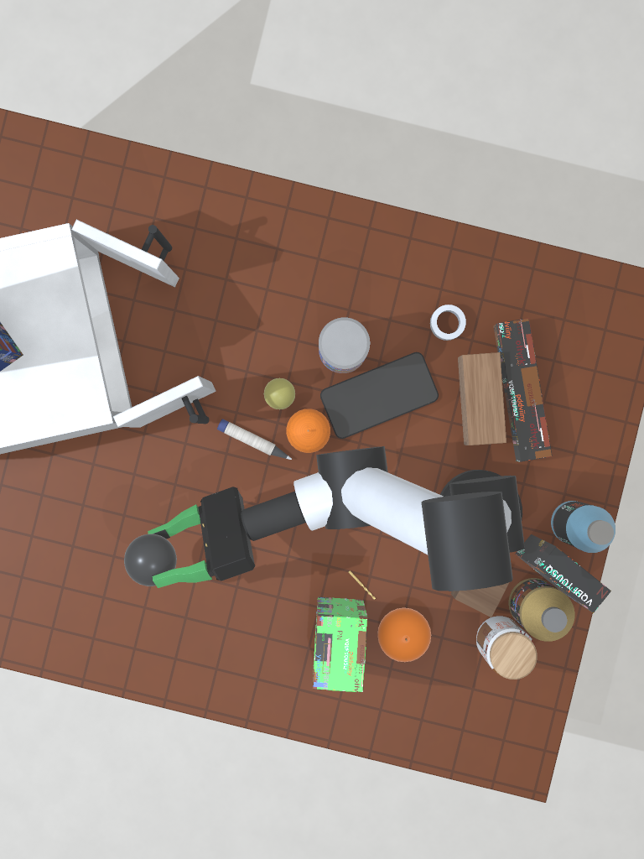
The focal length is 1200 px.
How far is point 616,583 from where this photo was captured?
7.383ft

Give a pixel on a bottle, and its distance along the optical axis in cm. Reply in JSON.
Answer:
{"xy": [583, 526], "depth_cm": 150.3}

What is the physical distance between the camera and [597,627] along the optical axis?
225.0 centimetres

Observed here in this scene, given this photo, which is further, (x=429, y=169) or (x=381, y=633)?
(x=429, y=169)

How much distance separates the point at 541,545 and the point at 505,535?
30.0cm

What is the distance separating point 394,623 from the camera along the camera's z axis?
1586 millimetres

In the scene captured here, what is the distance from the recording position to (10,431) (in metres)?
1.46

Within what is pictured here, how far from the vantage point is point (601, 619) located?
225.0 centimetres

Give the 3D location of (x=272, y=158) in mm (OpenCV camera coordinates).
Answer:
(-92, -510, 2253)

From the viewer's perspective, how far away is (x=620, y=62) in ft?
7.39

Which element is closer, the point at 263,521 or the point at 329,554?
the point at 263,521

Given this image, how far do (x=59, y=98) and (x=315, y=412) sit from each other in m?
1.01

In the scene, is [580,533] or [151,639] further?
[151,639]

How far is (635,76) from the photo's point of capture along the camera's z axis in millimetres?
2253

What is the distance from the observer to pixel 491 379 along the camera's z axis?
159.0 centimetres

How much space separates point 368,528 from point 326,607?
14.8cm

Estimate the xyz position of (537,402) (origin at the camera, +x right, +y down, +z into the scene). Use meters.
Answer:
(0.289, -0.037, 1.605)

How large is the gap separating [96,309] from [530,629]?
0.72m
